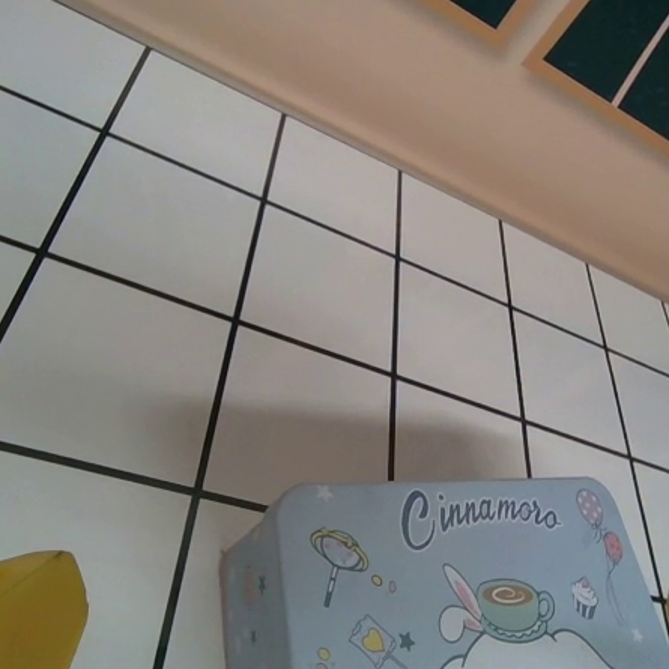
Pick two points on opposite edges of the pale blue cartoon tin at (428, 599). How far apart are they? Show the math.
Actual size: about 18.2 cm
Opposite edges: (224, 599), (650, 599)
Size in the image = 650 - 224 = 426 px
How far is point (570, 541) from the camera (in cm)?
25.4
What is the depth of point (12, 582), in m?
0.079
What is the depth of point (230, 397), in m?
0.299
